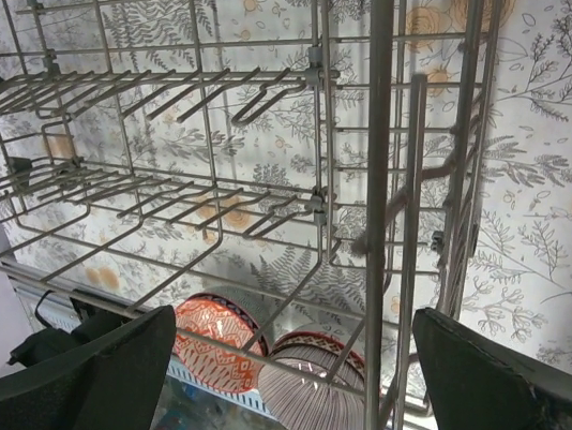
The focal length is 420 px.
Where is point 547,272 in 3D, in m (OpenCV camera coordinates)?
(0.206, 0.046, 0.325)

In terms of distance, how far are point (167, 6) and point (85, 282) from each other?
1.514ft

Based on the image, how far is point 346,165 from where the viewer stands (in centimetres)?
37.0

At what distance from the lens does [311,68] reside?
1.005ft

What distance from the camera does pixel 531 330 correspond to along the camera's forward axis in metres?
0.350

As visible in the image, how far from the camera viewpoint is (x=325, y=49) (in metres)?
0.310

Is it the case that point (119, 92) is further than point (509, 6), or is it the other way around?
point (119, 92)

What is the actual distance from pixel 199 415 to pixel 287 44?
1.916ft

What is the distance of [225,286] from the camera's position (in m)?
0.511

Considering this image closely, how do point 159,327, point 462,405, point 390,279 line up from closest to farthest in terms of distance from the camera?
1. point 462,405
2. point 159,327
3. point 390,279

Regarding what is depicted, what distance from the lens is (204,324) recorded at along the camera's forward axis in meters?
0.485

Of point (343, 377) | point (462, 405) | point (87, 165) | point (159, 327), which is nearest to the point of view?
point (462, 405)

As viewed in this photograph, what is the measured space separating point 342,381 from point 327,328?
103mm

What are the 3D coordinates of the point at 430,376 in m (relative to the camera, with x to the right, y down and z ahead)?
(0.044, 0.049, 0.126)

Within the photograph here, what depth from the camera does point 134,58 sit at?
1.421 feet

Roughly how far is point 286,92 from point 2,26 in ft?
1.273

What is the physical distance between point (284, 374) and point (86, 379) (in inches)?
13.65

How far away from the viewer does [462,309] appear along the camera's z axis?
103mm

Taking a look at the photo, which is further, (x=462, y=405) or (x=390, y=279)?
(x=390, y=279)

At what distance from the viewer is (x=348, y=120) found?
0.352 metres

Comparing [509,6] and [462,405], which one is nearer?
[462,405]

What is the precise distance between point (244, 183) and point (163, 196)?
0.393 feet

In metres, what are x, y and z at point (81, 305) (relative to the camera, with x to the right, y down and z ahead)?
(-0.337, 0.150, 0.699)
